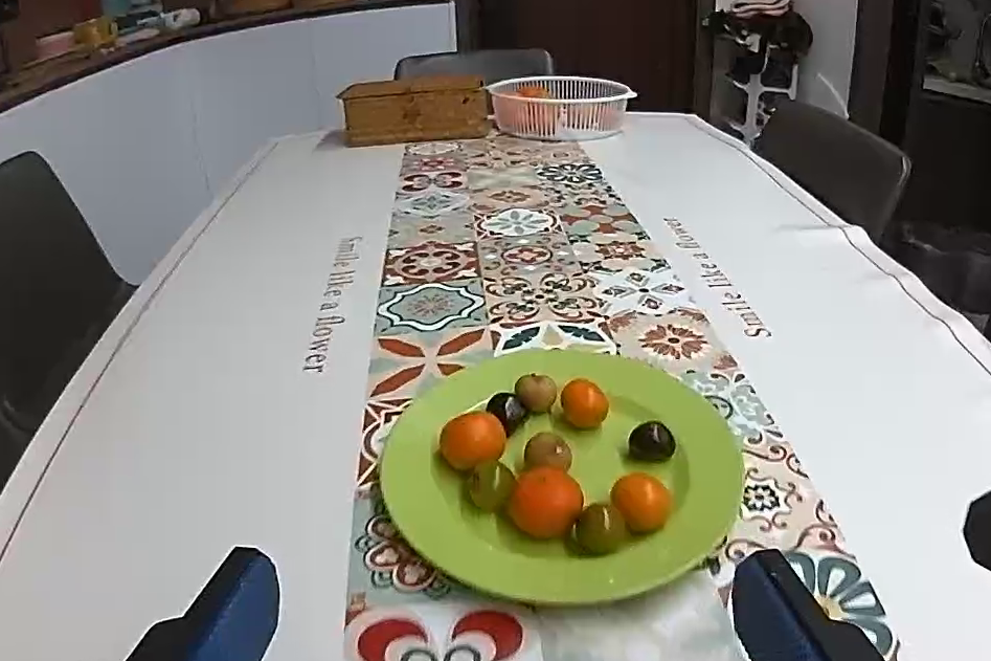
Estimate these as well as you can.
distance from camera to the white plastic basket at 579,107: 101 centimetres
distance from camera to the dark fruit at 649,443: 39 centimetres
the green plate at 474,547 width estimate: 21 centimetres
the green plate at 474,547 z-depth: 34 centimetres
